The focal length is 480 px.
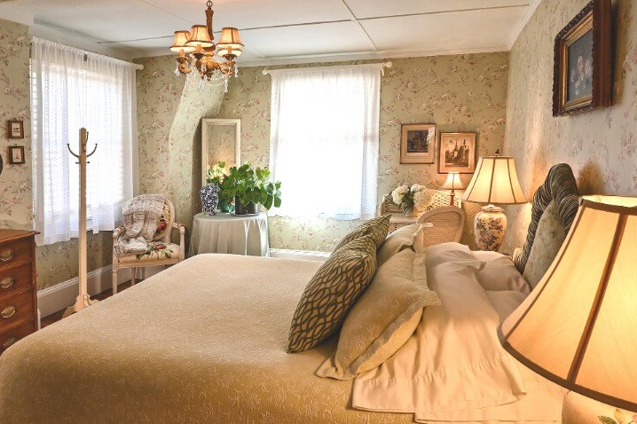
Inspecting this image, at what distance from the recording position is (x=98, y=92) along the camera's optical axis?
442 cm

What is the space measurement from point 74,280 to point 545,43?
13.7 ft

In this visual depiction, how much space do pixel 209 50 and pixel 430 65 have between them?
9.12 feet

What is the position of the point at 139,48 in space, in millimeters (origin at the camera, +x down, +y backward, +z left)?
(-1602, -4691, 1750)

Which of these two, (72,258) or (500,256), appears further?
(72,258)

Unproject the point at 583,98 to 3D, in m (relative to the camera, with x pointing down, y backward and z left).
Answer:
(-0.47, -1.97, -1.08)

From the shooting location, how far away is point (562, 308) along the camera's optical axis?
0.76 m

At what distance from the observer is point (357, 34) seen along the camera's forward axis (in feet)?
13.5

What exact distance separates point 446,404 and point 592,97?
4.11ft

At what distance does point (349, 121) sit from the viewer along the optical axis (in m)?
5.08

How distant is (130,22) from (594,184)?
3457 mm

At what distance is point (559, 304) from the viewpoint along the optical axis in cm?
76

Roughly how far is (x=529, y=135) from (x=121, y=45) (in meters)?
3.74

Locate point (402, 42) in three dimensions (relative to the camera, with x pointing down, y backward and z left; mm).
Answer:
(-1563, -4424, -771)

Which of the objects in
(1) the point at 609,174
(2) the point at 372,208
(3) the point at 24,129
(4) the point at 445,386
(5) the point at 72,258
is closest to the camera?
(4) the point at 445,386

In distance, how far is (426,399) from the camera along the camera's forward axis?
142cm

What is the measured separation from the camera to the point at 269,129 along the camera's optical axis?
5.41 meters

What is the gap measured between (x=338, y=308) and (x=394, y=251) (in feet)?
1.95

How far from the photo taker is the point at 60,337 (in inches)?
71.4

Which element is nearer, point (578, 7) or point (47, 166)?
point (578, 7)

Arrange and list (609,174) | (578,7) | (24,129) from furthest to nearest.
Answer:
(24,129), (578,7), (609,174)

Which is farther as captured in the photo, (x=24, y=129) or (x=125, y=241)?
(x=125, y=241)

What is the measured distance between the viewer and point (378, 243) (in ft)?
7.59
